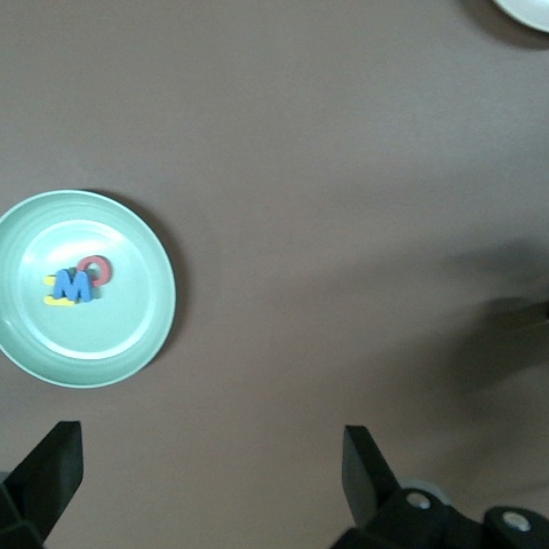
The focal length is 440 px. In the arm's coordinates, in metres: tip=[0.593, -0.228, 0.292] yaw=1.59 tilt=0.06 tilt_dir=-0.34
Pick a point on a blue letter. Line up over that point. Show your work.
Blue letter: at (76, 286)
Going straight down, the gripper lands at: (238, 298)
Error right in the image ≈ -0.161 m
Error up in the image ≈ 0.017 m
Image right, in the arm's axes = (cos(yaw), sin(yaw)) = (cos(1.59), sin(1.59)) = (-0.019, 1.000)
Image up, in the arm's axes = (-sin(yaw), cos(yaw)) = (-1.000, -0.019)
Move = error right · image right + error up · image up = -0.161 · (-0.019, 1.000) + 0.017 · (-1.000, -0.019) = (-0.014, -0.161) m
Goal = tip + move = (0.593, -0.228) + (-0.014, -0.161) = (0.579, -0.389) m
Length of the move = √((-0.014)² + (-0.161)²) = 0.162 m
Lined up to begin with (within 0.02 m)? 0.162 ≥ 0.02, so no
